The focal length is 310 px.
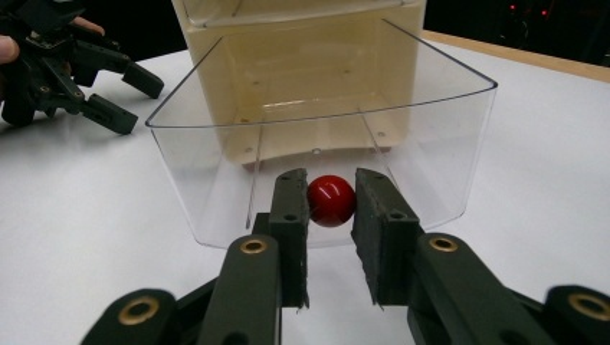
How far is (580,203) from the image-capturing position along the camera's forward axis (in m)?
0.178

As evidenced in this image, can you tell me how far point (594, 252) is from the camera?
0.154 meters

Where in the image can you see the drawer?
(324, 122)

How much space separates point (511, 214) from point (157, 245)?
204mm

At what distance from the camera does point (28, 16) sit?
0.249 meters

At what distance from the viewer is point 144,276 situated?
165 millimetres

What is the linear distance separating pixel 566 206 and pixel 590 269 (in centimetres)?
4.3

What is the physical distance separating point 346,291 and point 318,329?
23 millimetres

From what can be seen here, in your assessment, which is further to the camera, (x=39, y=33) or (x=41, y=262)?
(x=39, y=33)

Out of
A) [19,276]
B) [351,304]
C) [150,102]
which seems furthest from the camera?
[150,102]

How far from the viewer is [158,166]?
24.6 centimetres

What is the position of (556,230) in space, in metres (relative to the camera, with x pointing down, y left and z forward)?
(0.031, -0.134, 0.165)

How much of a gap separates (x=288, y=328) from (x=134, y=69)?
31.7cm

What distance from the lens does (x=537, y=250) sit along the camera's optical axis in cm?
15.7

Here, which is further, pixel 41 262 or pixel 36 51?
pixel 36 51

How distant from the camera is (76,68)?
313mm

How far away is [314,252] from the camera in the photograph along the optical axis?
16.8cm

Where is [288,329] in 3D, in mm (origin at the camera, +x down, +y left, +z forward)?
(69, 7, 137)
